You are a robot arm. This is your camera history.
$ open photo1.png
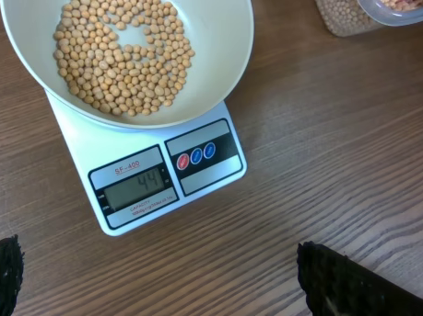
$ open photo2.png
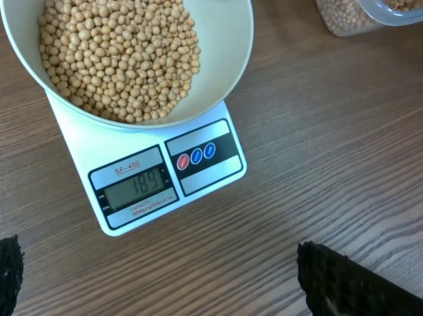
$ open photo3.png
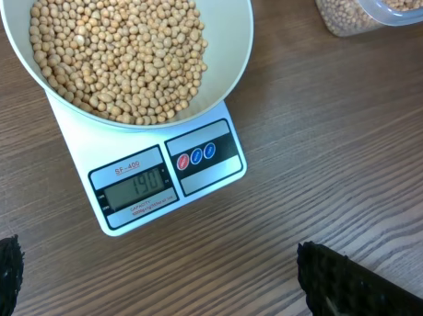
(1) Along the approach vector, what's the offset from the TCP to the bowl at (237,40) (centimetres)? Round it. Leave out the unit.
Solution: 17
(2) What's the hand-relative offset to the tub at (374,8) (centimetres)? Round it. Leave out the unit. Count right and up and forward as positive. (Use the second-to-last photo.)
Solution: (21, 7, 26)
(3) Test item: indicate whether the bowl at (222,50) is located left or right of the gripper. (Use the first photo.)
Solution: right
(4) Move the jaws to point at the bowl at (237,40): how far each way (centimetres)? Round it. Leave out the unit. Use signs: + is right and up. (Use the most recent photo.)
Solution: (5, 5)
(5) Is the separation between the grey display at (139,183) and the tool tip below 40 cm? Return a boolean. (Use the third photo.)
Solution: true
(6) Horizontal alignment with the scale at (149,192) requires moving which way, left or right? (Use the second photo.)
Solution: left
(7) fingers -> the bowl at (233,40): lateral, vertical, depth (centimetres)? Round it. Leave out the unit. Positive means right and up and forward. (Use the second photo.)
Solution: (5, 5, 17)
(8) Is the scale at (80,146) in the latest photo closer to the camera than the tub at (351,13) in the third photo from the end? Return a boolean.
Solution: true
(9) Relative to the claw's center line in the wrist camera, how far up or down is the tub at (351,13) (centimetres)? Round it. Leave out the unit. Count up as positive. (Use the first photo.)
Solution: 7
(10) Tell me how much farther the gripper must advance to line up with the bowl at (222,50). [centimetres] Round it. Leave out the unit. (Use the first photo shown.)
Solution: 18
